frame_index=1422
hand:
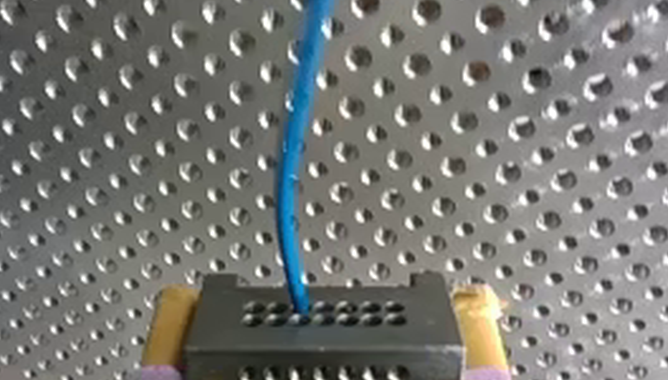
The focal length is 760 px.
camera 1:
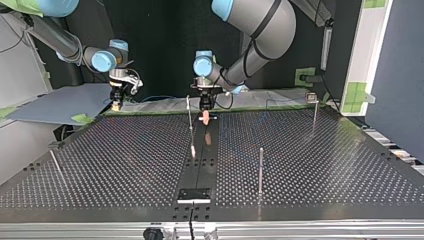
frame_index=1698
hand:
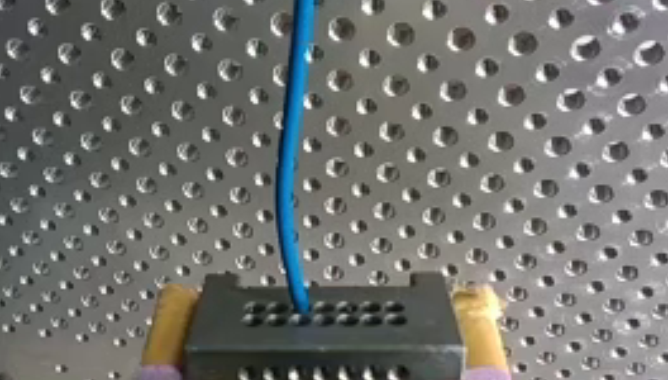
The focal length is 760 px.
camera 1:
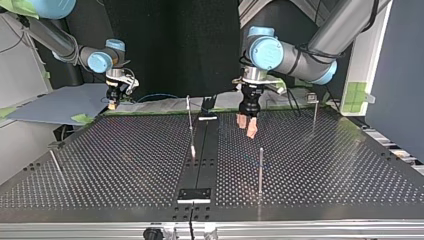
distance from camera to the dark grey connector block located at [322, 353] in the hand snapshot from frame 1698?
10.3 cm.
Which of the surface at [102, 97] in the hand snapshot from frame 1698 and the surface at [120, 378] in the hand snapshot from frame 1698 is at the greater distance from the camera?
The surface at [120, 378] in the hand snapshot from frame 1698.
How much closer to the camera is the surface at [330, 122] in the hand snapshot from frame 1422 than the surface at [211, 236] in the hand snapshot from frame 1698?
4.6 cm.
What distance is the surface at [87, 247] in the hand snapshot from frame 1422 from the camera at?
33.0 cm.
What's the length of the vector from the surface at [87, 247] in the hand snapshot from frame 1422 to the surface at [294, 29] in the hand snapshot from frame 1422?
14.5 cm.
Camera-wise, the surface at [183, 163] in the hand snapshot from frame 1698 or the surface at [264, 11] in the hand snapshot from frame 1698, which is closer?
The surface at [264, 11] in the hand snapshot from frame 1698.
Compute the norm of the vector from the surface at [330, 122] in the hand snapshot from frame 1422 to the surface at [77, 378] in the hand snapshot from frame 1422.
20.6 cm.
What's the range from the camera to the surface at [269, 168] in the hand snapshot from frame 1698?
30.0 cm.
